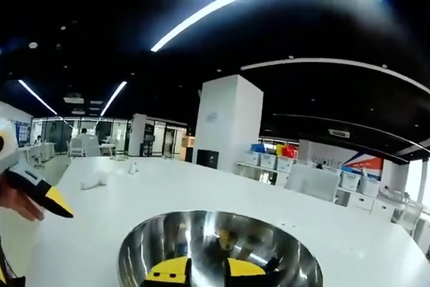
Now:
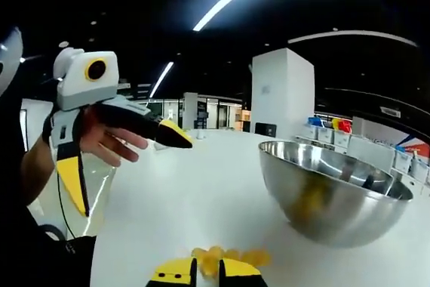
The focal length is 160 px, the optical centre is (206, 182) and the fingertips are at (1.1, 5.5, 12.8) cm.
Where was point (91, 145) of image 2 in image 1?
[9, 203]
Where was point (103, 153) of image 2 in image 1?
[20, 210]
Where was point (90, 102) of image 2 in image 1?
[0, 171]
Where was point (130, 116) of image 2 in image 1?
[27, 184]
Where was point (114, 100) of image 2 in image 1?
[17, 165]
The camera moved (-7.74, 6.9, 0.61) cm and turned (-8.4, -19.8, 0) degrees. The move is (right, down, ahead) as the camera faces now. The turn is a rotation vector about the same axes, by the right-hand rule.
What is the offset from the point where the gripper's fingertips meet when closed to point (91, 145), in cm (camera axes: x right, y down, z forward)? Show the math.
Match in image 1: (9, 203)
Lens distortion: too large to triangulate
Depth ≈ 18.6 cm
Right of the camera ≈ -17.1 cm
Down from the camera ≈ -5.5 cm
From the fingertips = (right, down, depth) - fingertips = (-17.1, -5.5, 18.6) - (1.1, 5.5, 12.8) = (-18.2, -11.0, 5.8) cm
Between the fingers? no
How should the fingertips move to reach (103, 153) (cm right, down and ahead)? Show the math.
Match in image 1: (20, 210)
Lens distortion: too large to triangulate
Depth ≈ 20.9 cm
Right of the camera ≈ -16.2 cm
Down from the camera ≈ -4.6 cm
From the fingertips = (right, down, depth) - fingertips = (-16.2, -4.6, 20.9) - (1.1, 5.5, 12.8) = (-17.3, -10.1, 8.1) cm
Between the fingers? no
